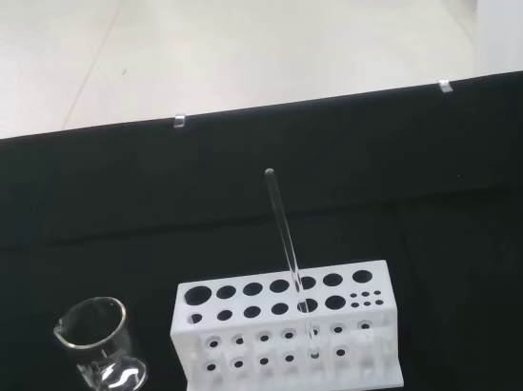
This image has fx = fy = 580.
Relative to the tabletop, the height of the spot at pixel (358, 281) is 78 mm.
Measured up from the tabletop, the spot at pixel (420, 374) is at 0 mm.
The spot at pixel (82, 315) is 88 mm above the tabletop.
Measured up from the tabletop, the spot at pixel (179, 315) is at 87 mm.
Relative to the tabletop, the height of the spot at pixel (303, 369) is 25 mm.
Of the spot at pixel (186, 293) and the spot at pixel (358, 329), the spot at pixel (358, 329) is lower.
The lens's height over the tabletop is 527 mm.
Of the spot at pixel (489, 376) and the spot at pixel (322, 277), the spot at pixel (322, 277) is higher.
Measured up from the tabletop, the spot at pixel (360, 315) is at 85 mm.
